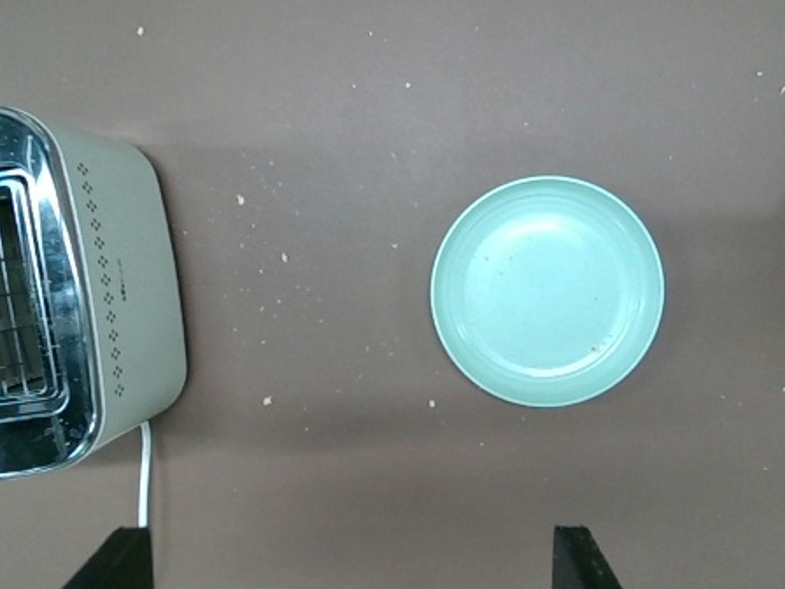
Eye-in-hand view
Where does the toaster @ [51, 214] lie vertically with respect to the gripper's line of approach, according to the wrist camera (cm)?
up by 8.3
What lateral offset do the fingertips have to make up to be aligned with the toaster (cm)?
left by 21.6
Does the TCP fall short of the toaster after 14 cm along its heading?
yes
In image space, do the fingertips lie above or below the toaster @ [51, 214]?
below
